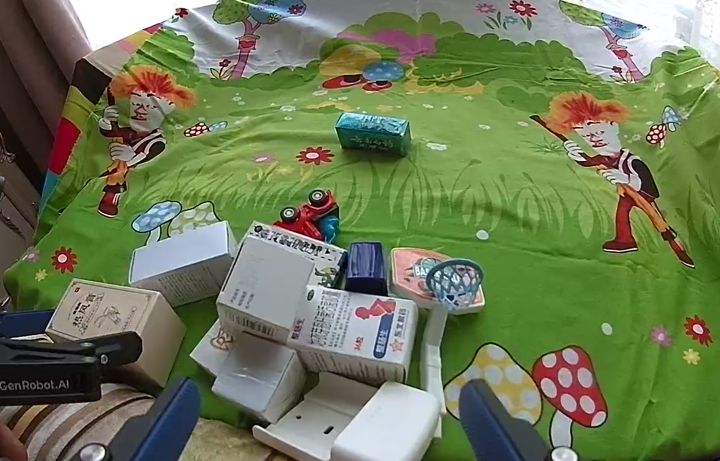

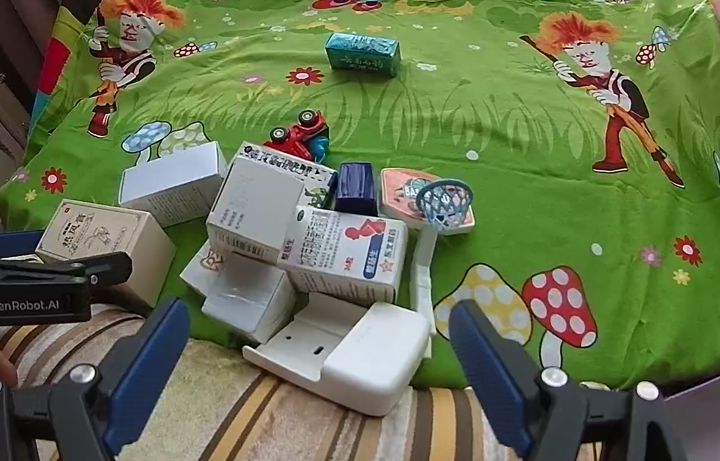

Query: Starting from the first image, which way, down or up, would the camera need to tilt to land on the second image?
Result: down
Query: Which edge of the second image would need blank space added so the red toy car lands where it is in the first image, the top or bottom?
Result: top
